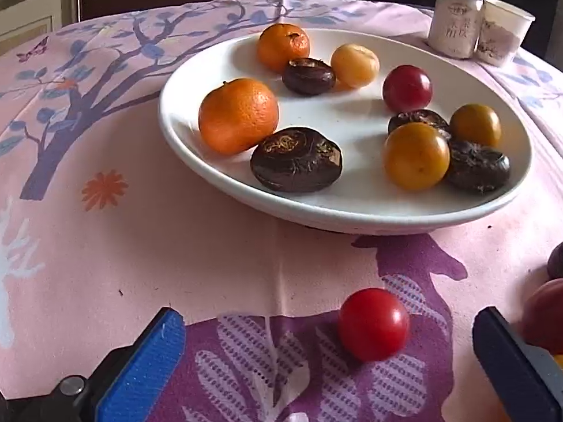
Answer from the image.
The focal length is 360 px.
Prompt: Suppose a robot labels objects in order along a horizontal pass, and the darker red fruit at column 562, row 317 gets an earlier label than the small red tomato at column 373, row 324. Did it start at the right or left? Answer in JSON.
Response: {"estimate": "right"}

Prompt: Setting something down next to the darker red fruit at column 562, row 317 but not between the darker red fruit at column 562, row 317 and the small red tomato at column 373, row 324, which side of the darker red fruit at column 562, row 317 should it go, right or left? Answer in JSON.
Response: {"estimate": "right"}

